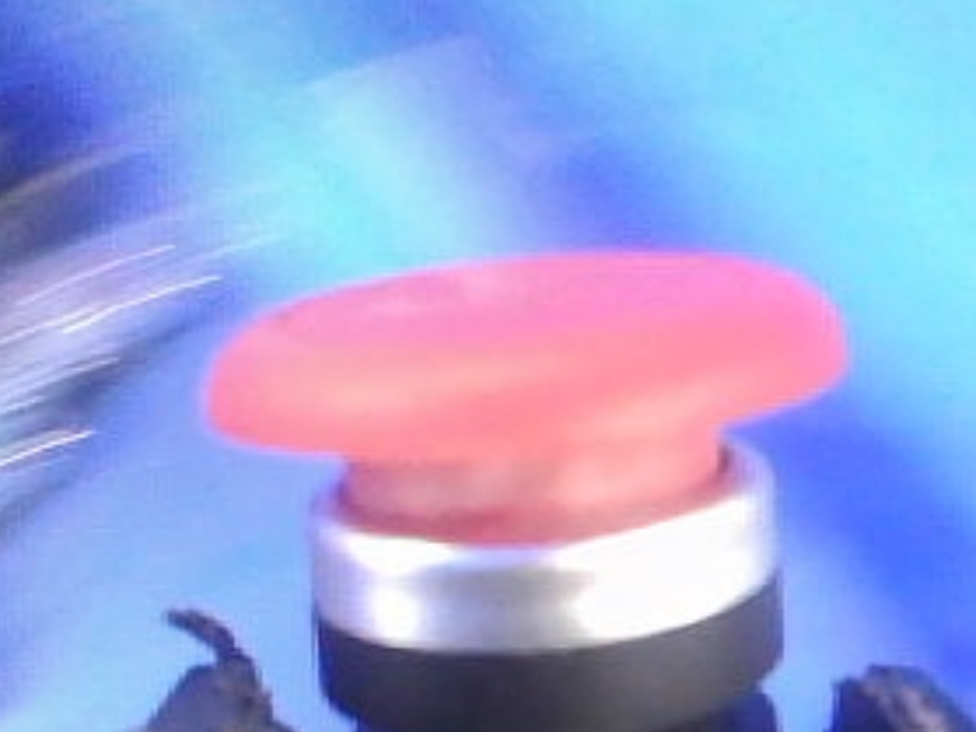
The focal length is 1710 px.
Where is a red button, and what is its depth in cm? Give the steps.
Location: (519, 401)
Edge pixels: (225, 433), (843, 364)
Apparent span = sqrt((843 - 225)**2 + (433 - 364)**2) = 622 px
Real span ~ 3.4 cm
Distance = focal length * real span / apparent span = 1710 * 3.4 / 622 = 9.3 cm
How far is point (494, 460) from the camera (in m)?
0.088
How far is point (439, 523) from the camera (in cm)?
9.1
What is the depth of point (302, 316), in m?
0.095
